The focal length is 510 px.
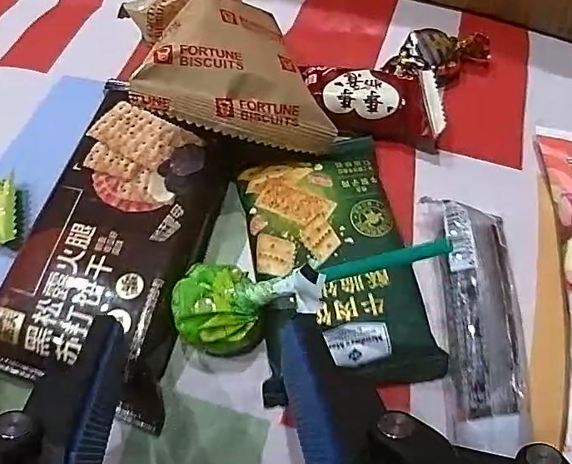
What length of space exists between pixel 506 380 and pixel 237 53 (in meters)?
0.12

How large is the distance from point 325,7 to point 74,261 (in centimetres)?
17.2

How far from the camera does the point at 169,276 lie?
0.14 m

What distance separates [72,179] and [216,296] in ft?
0.23

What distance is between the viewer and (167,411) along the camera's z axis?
0.451 feet

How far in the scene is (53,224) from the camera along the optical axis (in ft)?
0.50

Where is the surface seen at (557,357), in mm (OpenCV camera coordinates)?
(89, 41, 146)

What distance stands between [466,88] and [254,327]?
0.14 meters

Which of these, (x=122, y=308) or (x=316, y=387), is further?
(x=122, y=308)

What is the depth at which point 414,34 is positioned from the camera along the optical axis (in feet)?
0.65

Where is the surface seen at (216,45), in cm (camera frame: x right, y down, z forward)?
(-2.1, -5.8, 15.1)

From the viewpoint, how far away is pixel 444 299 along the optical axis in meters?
0.15

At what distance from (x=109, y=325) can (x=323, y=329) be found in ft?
0.20

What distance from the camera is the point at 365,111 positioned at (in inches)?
7.00

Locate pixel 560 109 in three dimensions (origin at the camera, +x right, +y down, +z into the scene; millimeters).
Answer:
(126, -51, 203)

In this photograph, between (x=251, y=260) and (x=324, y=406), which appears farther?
(x=251, y=260)

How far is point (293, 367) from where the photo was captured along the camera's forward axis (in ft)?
0.35

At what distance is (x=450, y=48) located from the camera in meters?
0.20

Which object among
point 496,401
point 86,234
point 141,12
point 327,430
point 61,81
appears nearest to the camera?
point 327,430

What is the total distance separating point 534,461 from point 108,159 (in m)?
0.15

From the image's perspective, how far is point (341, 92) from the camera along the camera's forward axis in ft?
0.58

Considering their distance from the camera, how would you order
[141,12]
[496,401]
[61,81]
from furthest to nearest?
[61,81] > [141,12] > [496,401]
